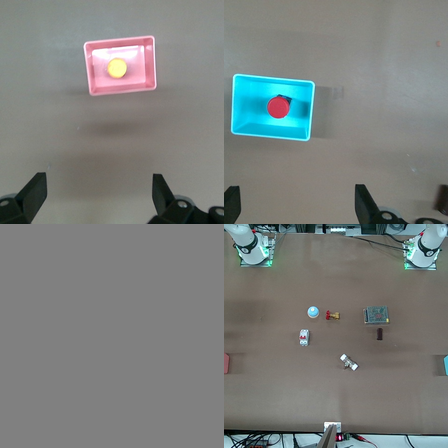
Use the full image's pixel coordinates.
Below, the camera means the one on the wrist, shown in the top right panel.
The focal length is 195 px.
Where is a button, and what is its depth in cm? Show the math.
Location: (279, 108)
Opposite edges: (267, 105), (289, 109)
Size in the image = sqrt((289 - 267)^2 + (109 - 105)^2) = 22 px
Physical size: about 3.8 cm
Depth = focal length * physical size / size in the image = 195 * 3.8 / 22 = 33.7 cm
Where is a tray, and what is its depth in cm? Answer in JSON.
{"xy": [243, 101], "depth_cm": 38.2}
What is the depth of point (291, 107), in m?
0.413
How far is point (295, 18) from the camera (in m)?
0.387
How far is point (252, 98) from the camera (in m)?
0.409
